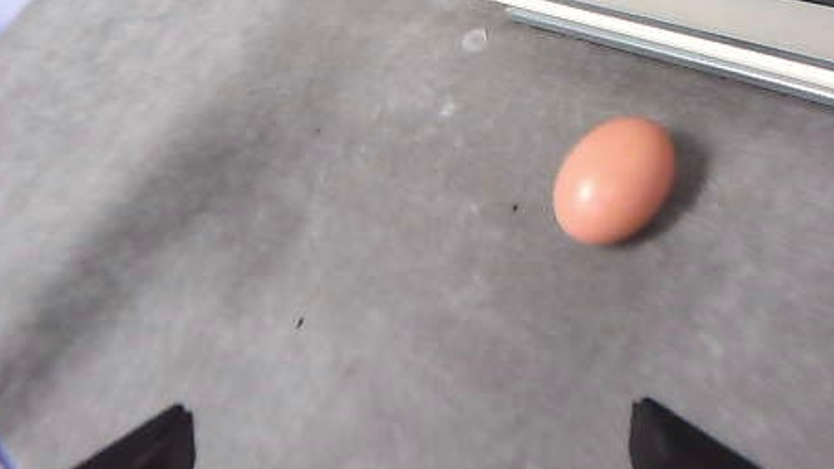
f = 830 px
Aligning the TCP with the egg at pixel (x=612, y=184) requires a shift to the right.
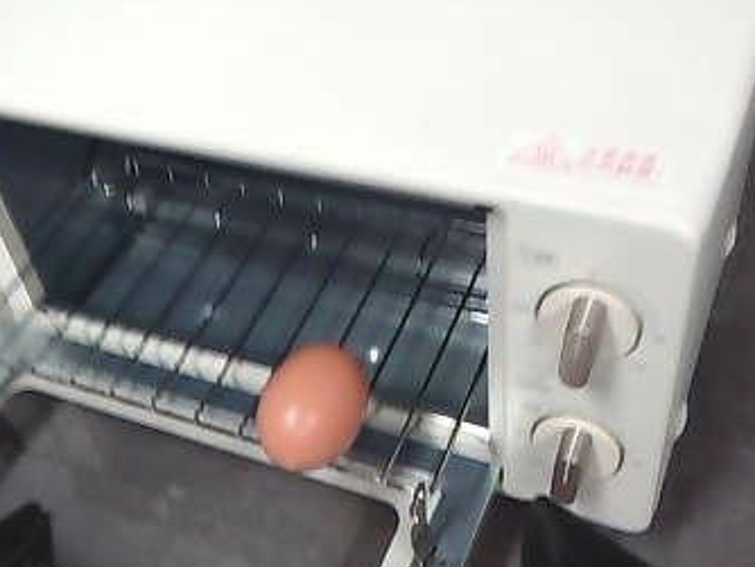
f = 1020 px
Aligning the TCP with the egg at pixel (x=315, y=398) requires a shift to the right.
